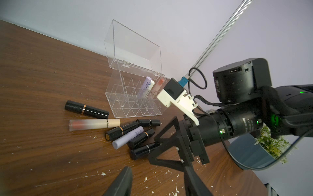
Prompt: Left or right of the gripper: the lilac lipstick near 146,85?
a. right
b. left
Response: b

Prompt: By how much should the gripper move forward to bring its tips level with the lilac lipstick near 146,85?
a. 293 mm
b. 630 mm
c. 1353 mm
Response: a

